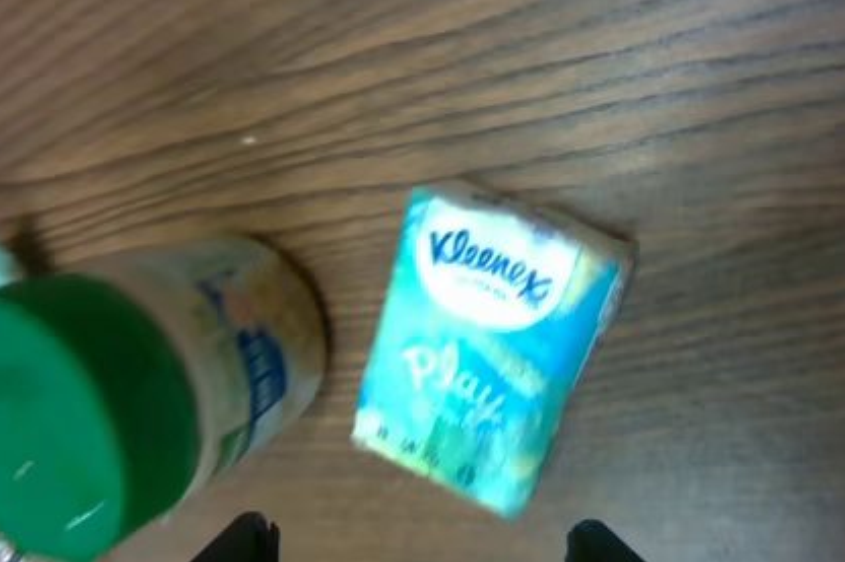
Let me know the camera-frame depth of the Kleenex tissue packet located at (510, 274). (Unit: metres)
~0.147 metres.
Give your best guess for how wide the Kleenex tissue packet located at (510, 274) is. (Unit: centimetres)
~4.8 centimetres.
